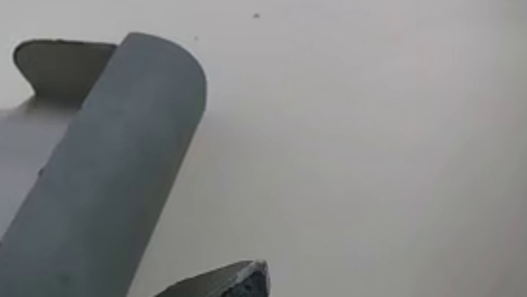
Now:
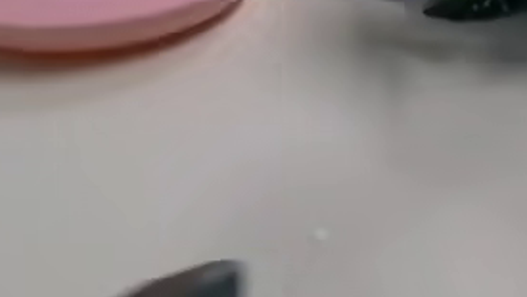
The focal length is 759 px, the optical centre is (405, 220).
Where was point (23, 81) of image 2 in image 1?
out of view
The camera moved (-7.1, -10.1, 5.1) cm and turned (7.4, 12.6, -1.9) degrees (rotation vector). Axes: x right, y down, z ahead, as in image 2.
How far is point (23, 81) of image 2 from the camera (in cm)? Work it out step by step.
Same point in image 1: out of view, so can't triangulate
Depth by eye ~ 29.9 cm
